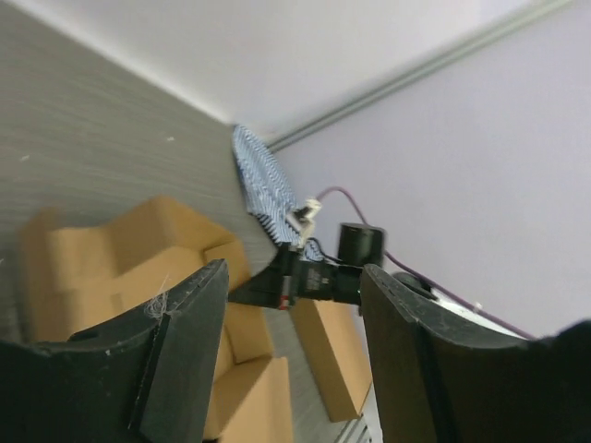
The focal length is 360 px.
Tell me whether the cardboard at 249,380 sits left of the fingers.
yes

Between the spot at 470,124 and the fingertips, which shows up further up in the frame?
In the frame, the spot at 470,124 appears further up.

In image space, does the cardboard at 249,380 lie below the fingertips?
Yes.

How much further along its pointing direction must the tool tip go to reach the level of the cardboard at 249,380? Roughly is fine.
The forward distance from the fingertips along the tool axis to the cardboard at 249,380 is 5cm.

